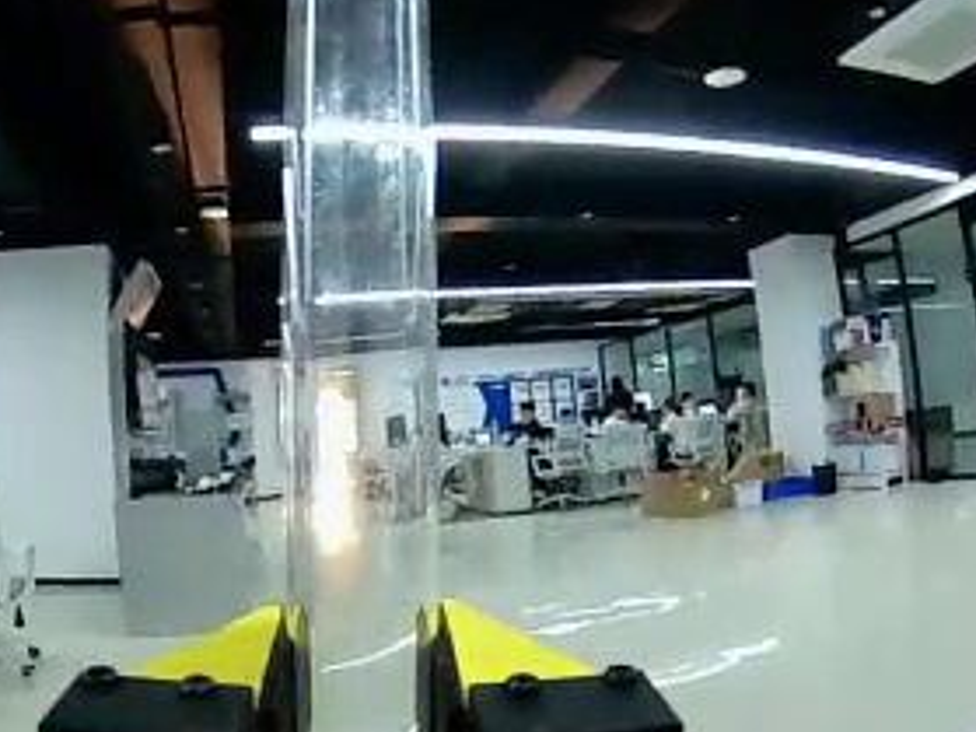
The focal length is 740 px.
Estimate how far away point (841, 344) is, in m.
5.27
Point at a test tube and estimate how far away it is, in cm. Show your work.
Location: (362, 106)
Endpoints: (288, 500), (435, 500)
Size in the image = 435 - 288 = 147 px
True size ≈ 1.9 cm
Distance = focal length · true size / size in the image = 740 · 1.9 / 147 = 9.6 cm
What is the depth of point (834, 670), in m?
2.16
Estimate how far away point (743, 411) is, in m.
5.84
